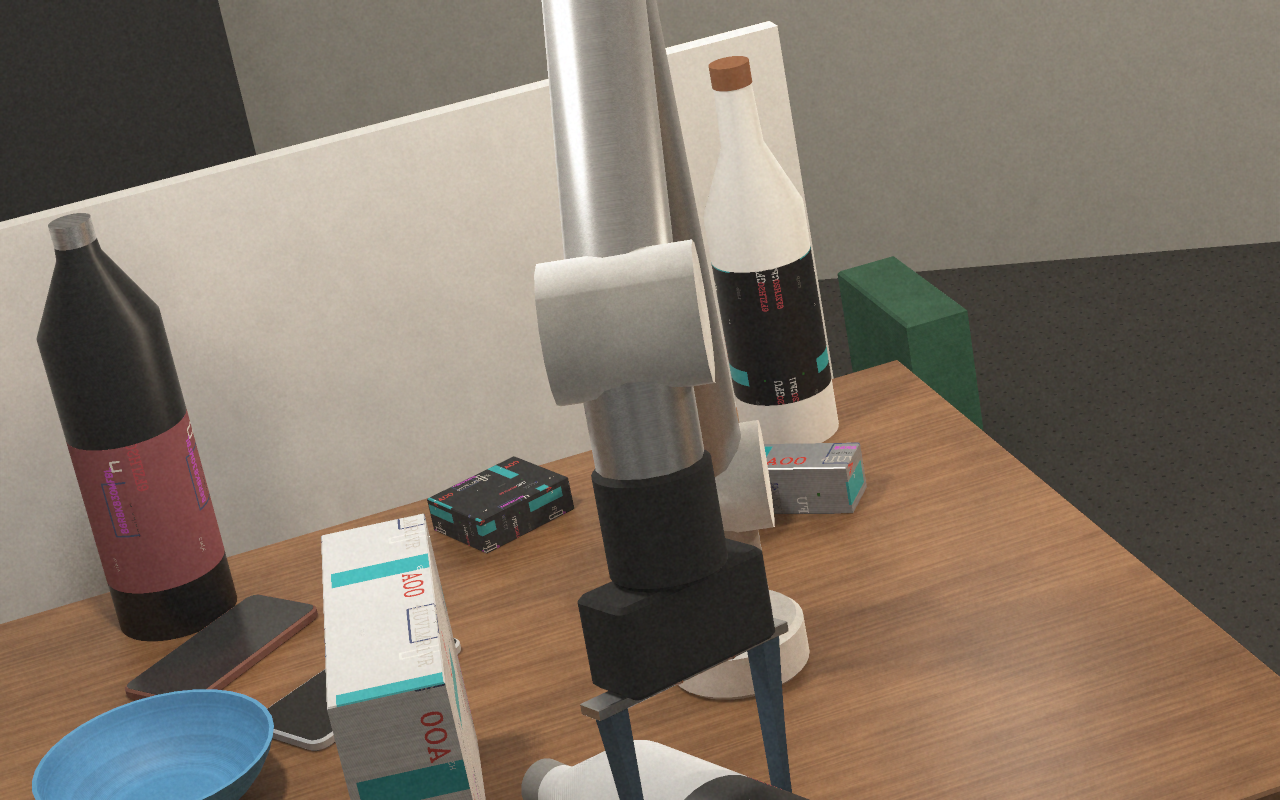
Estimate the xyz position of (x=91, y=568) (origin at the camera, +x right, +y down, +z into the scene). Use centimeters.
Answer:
(-46.2, 14.2, 218.0)

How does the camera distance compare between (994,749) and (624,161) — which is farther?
(994,749)

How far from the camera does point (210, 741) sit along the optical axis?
5.576ft

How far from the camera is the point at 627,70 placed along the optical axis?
1.289 meters

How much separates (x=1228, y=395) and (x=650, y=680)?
2459mm

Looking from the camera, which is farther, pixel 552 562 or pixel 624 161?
pixel 552 562

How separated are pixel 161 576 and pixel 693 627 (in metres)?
0.698

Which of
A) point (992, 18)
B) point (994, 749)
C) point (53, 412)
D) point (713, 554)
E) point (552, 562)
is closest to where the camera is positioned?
point (713, 554)

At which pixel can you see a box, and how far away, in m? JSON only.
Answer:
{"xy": [500, 504], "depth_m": 1.922}

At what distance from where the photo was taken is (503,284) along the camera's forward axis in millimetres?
2206

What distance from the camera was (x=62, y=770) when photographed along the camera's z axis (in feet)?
5.476

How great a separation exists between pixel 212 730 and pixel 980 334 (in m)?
2.371

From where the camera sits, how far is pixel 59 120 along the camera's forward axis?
286.4cm

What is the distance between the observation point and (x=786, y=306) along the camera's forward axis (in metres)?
1.938

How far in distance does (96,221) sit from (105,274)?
0.298 metres

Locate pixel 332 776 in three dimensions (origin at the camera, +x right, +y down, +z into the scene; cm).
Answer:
(-19.7, 24.1, 166.1)

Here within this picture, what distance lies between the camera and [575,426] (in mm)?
2272

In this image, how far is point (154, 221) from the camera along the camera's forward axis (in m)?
2.096
